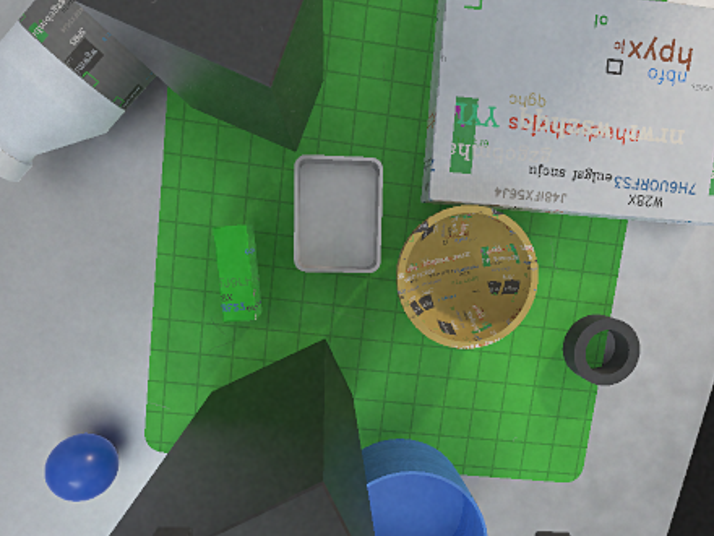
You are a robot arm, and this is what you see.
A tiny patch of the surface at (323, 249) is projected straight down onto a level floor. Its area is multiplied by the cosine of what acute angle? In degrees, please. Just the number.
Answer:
0
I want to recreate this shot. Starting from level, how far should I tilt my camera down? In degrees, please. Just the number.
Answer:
85
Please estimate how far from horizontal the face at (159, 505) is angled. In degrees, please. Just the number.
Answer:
90
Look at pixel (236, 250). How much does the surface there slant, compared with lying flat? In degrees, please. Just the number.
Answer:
0
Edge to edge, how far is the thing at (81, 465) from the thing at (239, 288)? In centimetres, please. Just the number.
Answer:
11.5
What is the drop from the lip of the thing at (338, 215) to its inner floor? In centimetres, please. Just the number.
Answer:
2.5
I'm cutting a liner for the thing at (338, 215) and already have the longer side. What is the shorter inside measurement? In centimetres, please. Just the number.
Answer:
5.0
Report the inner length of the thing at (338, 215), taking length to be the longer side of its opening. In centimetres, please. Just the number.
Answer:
6.7
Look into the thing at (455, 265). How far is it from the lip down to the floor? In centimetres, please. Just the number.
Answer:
4.3
